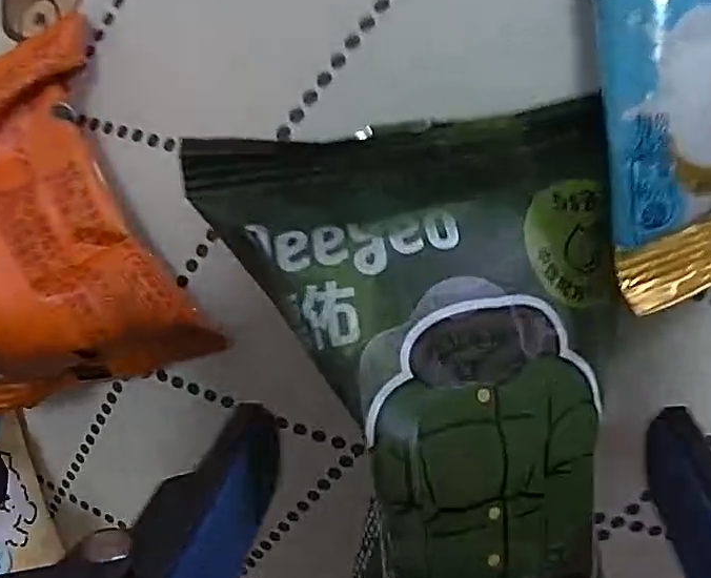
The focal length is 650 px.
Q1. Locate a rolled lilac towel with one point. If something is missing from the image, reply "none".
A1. none

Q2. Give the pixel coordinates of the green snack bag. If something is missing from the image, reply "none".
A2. (453, 428)

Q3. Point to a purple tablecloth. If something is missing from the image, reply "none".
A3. none

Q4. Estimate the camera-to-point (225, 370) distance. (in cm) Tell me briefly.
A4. The camera sees point (225, 370) at a depth of 14.7 centimeters.

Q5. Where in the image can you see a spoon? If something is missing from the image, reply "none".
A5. none

